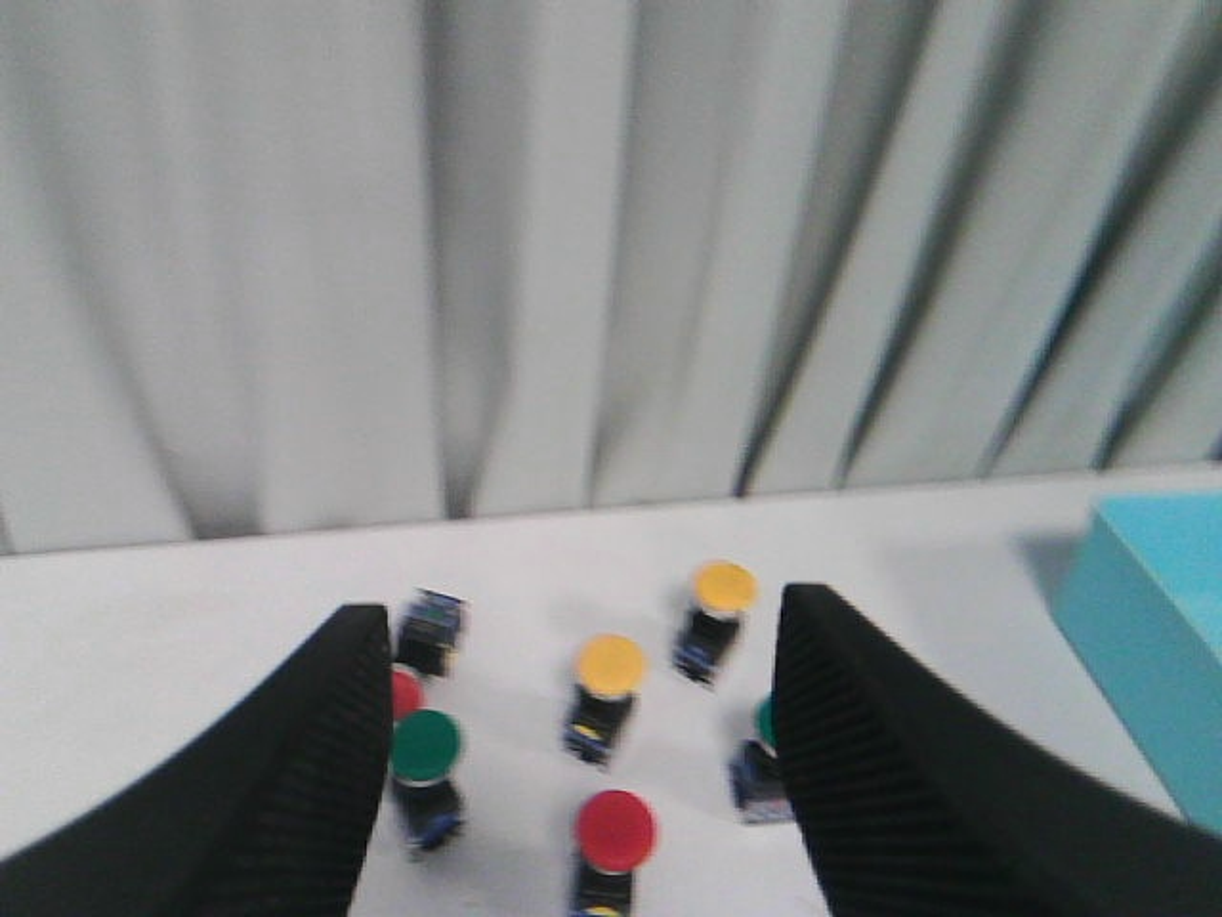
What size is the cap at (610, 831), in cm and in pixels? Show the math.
Physical span ≈ 3.7 cm
Edges: (575, 831), (655, 831)
Span in pixels = 655 − 575 = 80 px
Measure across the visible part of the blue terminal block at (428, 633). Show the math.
Physical span ≈ 4.9 cm
Edges: (417, 672), (440, 595)
Span in pixels = √((440 − 417)² + (672 − 595)²) = 80 px
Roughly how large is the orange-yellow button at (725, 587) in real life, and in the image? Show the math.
Physical span ≈ 3.6 cm
Edges: (695, 587), (757, 587)
Span in pixels = 757 − 695 = 62 px
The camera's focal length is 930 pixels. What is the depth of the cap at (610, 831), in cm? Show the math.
Distance = focal length × physical span / span in pixels = 930 × 3.7 / 80 = 43.0 cm
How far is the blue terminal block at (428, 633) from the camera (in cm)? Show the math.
Distance = focal length × physical span / span in pixels = 930 × 4.9 / 80 = 57.0 cm
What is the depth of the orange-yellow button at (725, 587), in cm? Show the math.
Distance = focal length × physical span / span in pixels = 930 × 3.6 / 62 = 54.0 cm
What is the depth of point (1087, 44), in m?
0.52
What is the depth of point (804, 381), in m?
0.65
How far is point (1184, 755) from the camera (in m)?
0.53
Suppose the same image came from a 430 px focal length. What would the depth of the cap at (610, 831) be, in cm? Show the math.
Distance = focal length × physical span / span in pixels = 430 × 3.7 / 80 = 19.9 cm
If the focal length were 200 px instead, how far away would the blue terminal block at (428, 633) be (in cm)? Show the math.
Distance = focal length × physical span / span in pixels = 200 × 4.9 / 80 = 12.3 cm
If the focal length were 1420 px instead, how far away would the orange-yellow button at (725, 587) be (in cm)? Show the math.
Distance = focal length × physical span / span in pixels = 1420 × 3.6 / 62 = 82.5 cm
